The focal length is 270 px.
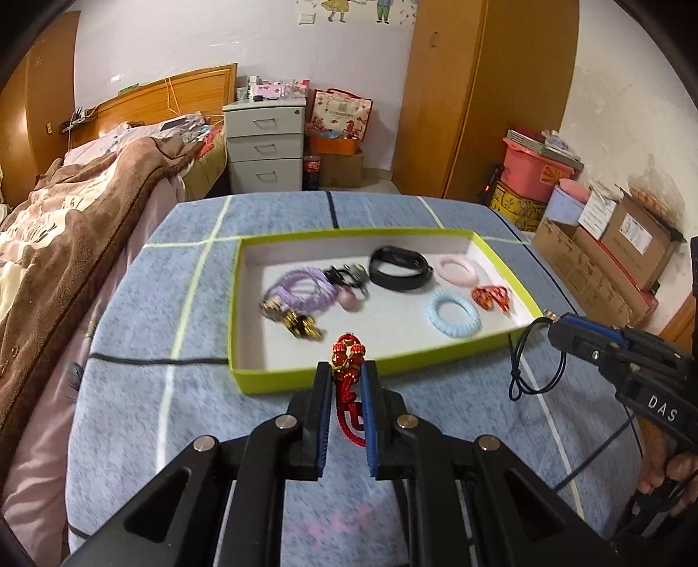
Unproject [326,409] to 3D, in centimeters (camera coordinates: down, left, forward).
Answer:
(3.8, 0.7, 8.8)

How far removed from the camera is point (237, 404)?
166 mm

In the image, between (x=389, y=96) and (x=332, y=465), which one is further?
(x=389, y=96)

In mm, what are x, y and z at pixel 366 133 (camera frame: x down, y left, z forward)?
(-1103, -144, 1527)

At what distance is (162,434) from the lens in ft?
0.453

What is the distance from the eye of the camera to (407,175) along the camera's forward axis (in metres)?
1.439

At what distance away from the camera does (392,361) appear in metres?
0.175

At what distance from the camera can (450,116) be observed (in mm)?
869

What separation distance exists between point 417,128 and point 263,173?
2.814ft

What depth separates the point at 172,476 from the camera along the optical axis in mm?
48

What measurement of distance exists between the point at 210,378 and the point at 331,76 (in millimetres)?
1760

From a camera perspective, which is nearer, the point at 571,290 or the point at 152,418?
the point at 152,418

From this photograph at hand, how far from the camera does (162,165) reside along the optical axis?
0.602 metres

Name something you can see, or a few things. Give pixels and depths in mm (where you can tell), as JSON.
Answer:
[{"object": "brown blanket", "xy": [65, 227]}, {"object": "shallow green-rimmed tray", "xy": [305, 374], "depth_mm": 161}, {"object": "black band", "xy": [399, 268]}, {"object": "red beaded cord charm", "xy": [347, 353]}, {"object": "pink bin", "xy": [529, 168], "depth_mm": 766}, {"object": "pink ring", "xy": [456, 268]}]

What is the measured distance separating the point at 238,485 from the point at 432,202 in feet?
1.499

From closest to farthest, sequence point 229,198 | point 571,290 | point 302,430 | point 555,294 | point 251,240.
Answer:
point 302,430 → point 251,240 → point 555,294 → point 229,198 → point 571,290

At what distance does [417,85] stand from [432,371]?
1.574 meters

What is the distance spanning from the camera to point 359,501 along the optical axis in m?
0.131
